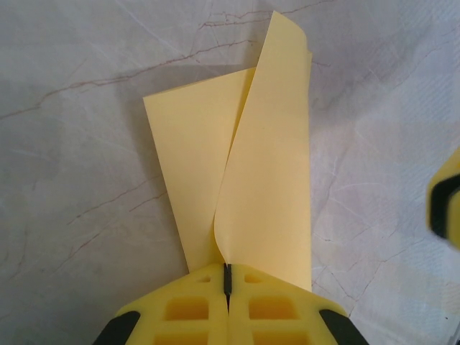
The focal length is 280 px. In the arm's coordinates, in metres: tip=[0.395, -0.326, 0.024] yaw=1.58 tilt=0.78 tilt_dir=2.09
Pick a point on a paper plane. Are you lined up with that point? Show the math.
Paper plane: pixel (267, 180)
Where the gripper would land if lowered straight down: (220, 276)
Offset right in the image ≈ 0.018 m
Offset up in the image ≈ 0.032 m
Image right, in the arm's axes = (cos(yaw), sin(yaw)) = (cos(1.58), sin(1.58)) = (-0.009, 1.000)
Image up, in the arm's axes = (-sin(yaw), cos(yaw)) = (-1.000, -0.009)
Move = offset right × image right + offset up × image up = 0.018 × (-0.009, 1.000) + 0.032 × (-1.000, -0.009) = (-0.032, 0.018) m
New position = tip + move = (0.395, -0.326) + (-0.032, 0.018) = (0.363, -0.308) m
Length of the move = √((-0.032)² + 0.018²) = 0.037 m
Lined up (within 0.02 m)? 0.037 ≥ 0.02, so no
